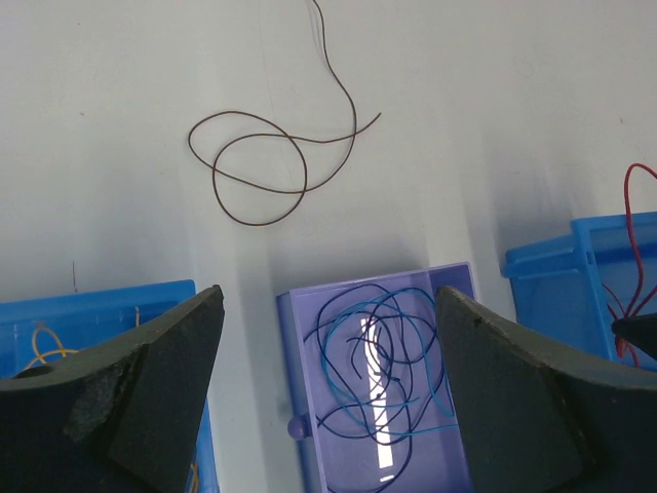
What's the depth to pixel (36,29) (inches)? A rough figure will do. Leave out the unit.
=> 14
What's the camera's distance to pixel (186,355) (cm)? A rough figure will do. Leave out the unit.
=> 11
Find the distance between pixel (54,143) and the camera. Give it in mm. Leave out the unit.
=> 340
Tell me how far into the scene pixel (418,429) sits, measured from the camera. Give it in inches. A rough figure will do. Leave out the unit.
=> 15
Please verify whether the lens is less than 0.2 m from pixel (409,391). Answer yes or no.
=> no
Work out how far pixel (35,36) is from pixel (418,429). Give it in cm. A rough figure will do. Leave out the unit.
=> 50
